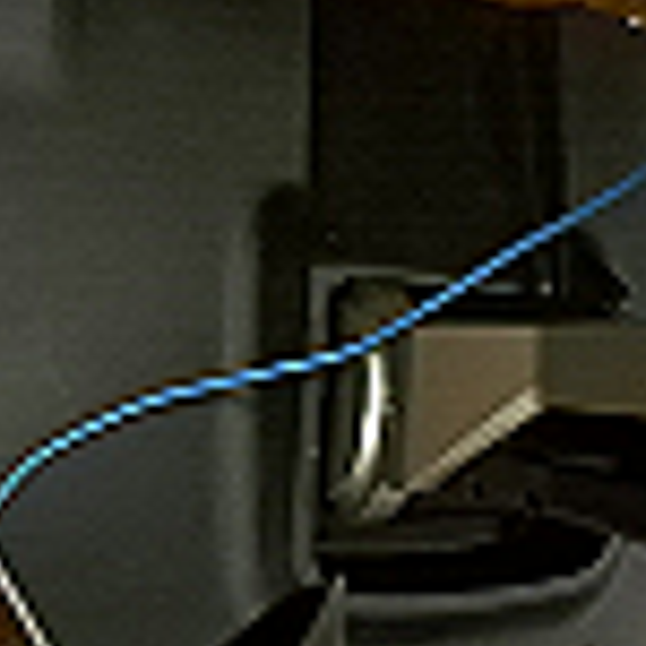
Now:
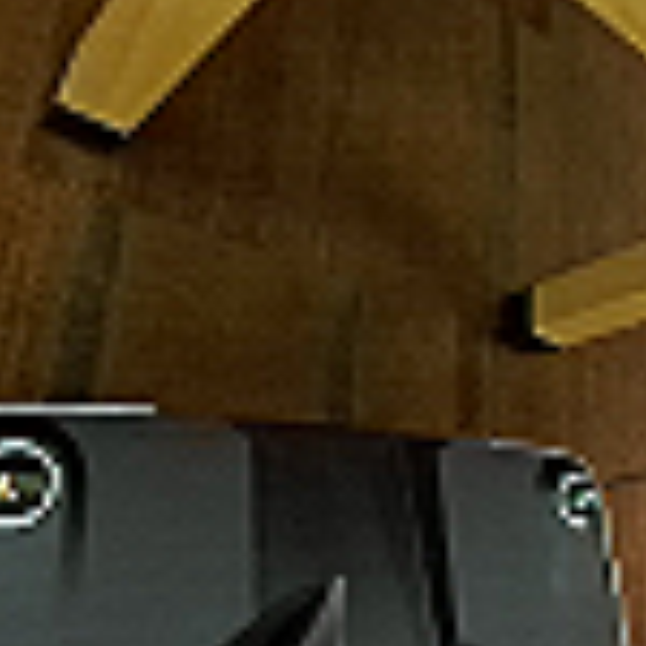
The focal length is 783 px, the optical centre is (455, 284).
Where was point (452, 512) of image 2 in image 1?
[572, 82]
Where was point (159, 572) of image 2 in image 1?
[185, 47]
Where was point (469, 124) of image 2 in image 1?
out of view
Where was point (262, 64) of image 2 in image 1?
out of view
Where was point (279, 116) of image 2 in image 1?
out of view
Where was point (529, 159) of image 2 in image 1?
out of view
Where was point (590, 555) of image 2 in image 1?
out of view
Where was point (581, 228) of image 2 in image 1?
out of view
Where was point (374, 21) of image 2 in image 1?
out of view
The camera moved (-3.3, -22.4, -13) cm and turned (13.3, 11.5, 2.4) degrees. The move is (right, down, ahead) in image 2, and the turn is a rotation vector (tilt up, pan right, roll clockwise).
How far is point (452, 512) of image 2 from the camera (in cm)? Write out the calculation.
Same point in image 1: (572, 82)
Lens distortion: small
Corrected for the turn = (572, 82) rotated by (-13.3, -11.5, -2.4) degrees = (408, 268)
Parallax in y = 268 - 512 = -244 px
Pixels from centre = 268 - 284 = -16 px
Depth = (focal length · move down - pixels from centre · move ahead) / parallax = (783 · (-22.4) - (-16) · (-13)) / (-244) = (-17539.2 - 208) / (-244) = -17747.2 / (-244) = 72.7 cm
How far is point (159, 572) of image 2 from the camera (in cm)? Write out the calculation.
Same point in image 1: (185, 47)
Lens distortion: small
Corrected for the turn = (185, 47) rotated by (-13.3, -11.5, -2.4) degrees = (3, 238)
Parallax in y = 238 - 572 = -334 px
Pixels from centre = 238 - 284 = -46 px
Depth = (focal length · move down - pixels from centre · move ahead) / parallax = (783 · (-22.4) - (-46) · (-13)) / (-334) = (-17539.2 - 598) / (-334) = -18137.2 / (-334) = 54.3 cm
